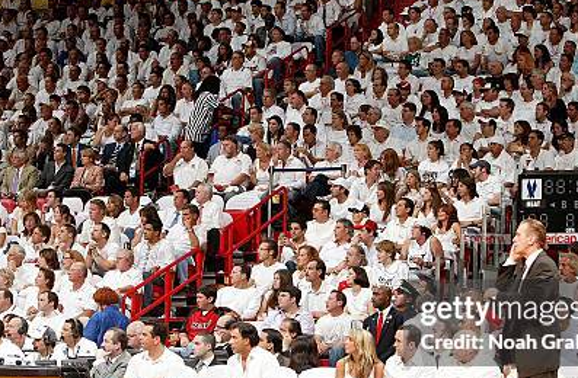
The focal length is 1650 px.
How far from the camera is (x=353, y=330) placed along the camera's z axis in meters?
15.1

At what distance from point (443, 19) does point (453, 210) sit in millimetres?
7526

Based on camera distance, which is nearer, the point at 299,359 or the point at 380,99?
the point at 299,359

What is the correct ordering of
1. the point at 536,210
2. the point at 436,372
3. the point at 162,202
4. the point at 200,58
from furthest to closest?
the point at 200,58 → the point at 162,202 → the point at 536,210 → the point at 436,372

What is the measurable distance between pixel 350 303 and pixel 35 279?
174 inches

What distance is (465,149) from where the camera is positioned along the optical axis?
67.9 ft

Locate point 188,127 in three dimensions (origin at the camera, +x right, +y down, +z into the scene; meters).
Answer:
(-1.48, -0.91, 24.41)

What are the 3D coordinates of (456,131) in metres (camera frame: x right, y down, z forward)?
(2.21, -0.76, 21.86)

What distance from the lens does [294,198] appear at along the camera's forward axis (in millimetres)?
21365

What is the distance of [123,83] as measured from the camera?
86.1 ft

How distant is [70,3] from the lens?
98.1 feet

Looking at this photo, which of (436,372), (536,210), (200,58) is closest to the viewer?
(436,372)

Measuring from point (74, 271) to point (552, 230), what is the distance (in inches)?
221

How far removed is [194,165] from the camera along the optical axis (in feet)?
74.9

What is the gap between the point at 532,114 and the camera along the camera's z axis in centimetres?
2229

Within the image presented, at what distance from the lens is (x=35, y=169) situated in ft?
79.4

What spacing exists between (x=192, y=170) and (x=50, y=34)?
740 cm

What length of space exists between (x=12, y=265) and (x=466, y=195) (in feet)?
18.9

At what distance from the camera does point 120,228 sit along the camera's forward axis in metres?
21.4

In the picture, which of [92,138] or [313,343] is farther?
[92,138]

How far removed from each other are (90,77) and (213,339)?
478 inches

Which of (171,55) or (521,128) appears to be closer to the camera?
(521,128)

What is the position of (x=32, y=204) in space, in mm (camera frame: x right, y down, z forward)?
(-3477, 208, 22531)
